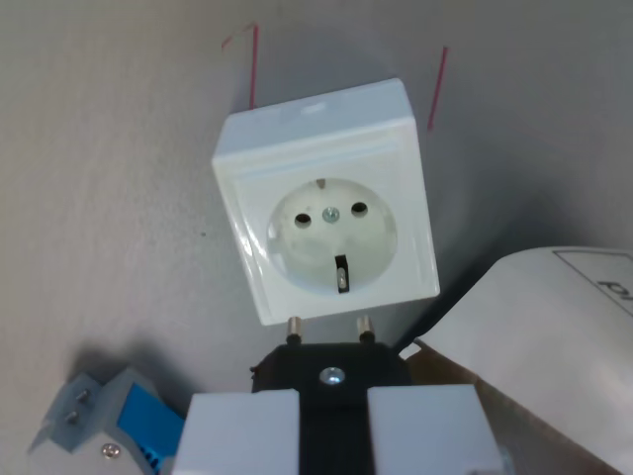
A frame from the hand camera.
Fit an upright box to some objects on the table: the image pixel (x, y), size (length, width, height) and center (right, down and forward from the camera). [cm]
1. white power socket: [324, 197], [6.0, 5.9, 5.3], [0.5, -1.4, 20.4] cm

